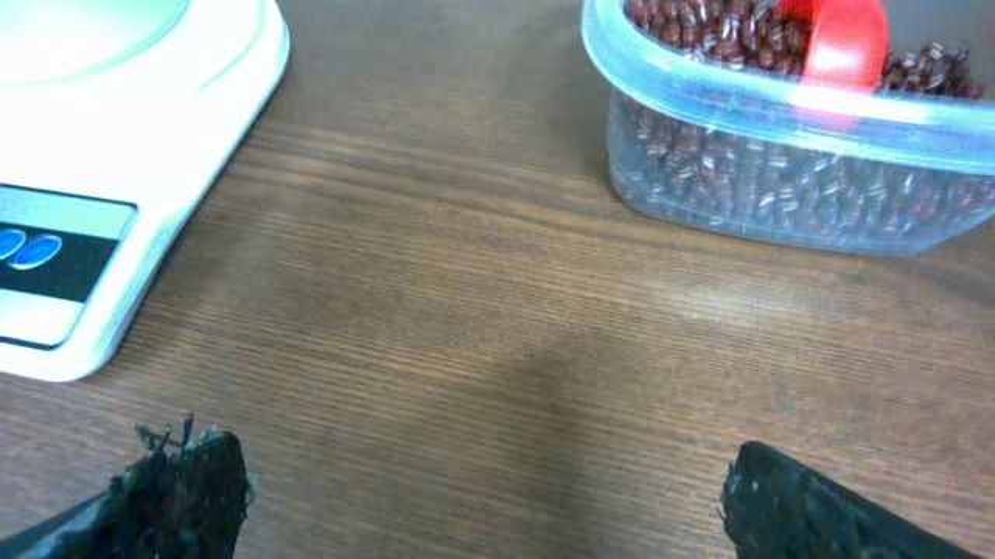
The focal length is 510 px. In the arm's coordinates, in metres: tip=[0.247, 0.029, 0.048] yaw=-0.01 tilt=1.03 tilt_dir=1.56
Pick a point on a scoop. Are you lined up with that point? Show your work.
Scoop: at (848, 44)
Where the gripper would land if lowered straight down: (493, 516)
Gap right in the image ≈ 0.115 m
Gap up in the image ≈ 0.130 m
Image right, in the arm's axes = (cos(yaw), sin(yaw)) = (cos(-0.01), sin(-0.01)) = (1.000, -0.010)
Image up, in the arm's axes = (-sin(yaw), cos(yaw)) = (0.010, 1.000)
Move = gap right × image right + gap up × image up = 0.115 × (1.000, -0.010) + 0.130 × (0.010, 1.000) = (0.116, 0.129) m
New position = tip + move = (0.247, 0.029) + (0.116, 0.129) = (0.363, 0.158) m
Distance to move = √(0.116² + 0.129²) = 0.173 m
Lined up (within 0.02 m)? 0.173 ≥ 0.02, so no
